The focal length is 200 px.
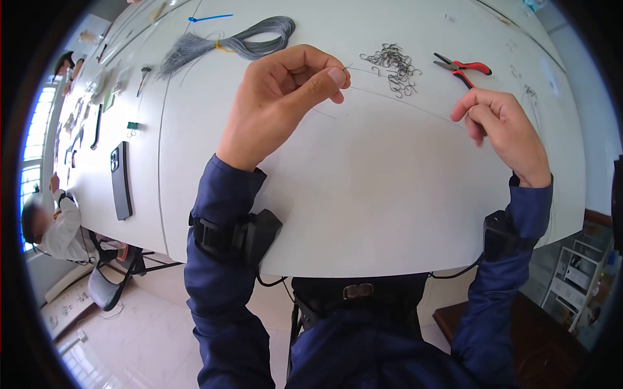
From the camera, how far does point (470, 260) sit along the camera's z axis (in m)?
0.237

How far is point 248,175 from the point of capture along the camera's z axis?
17.7 cm

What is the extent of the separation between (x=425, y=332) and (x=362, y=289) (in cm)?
105.6

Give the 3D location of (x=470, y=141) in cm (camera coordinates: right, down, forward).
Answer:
(18.0, -7.8, 18.7)

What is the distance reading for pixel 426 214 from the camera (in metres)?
0.224

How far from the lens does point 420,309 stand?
3.525 feet

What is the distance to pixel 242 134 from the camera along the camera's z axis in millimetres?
137

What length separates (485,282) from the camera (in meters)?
0.210

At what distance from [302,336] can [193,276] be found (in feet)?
0.924

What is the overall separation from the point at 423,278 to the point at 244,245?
424mm

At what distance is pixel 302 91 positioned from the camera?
0.427 feet

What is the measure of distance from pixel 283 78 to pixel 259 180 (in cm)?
10.6

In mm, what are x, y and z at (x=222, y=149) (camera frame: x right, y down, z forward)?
(-86, -47, 148)

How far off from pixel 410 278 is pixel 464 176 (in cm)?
30.5

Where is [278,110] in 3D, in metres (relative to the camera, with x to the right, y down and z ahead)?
(-0.033, -0.067, 0.127)

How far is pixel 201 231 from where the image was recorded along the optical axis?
0.569 feet

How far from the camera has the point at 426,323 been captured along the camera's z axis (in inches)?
40.83

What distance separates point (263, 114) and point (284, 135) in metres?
0.024
